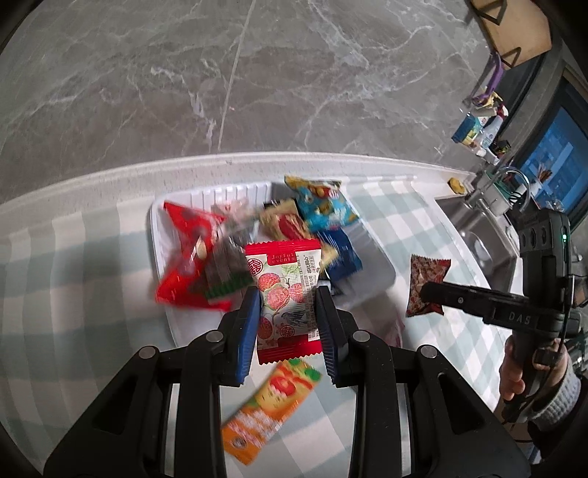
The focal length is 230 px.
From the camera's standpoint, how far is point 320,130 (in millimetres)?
307

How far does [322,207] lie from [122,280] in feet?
0.796

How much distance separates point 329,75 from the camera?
230 mm

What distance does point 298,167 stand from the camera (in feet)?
1.100

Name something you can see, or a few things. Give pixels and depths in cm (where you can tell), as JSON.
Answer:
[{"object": "white tray", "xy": [159, 220], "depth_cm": 22.8}, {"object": "steel sink", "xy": [477, 235], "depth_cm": 87.7}, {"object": "monitor", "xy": [551, 161]}, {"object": "orange packet", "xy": [272, 400], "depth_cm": 17.1}]

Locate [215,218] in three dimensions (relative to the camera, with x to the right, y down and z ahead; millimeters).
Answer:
(-75, -18, 230)

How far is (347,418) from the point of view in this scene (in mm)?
180

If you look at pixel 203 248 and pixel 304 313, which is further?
pixel 203 248

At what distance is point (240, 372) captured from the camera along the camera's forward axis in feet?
0.225

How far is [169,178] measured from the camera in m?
0.248

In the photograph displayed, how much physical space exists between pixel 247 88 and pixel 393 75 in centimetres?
22.4

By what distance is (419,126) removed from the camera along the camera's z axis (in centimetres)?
38.6

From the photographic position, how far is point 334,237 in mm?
281

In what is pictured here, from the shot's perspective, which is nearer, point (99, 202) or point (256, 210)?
point (99, 202)

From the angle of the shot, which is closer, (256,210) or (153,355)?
(153,355)

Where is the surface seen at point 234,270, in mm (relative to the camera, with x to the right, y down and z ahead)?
(-43, 29, 183)

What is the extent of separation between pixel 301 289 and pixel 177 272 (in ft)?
0.383

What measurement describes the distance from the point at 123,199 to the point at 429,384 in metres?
0.321
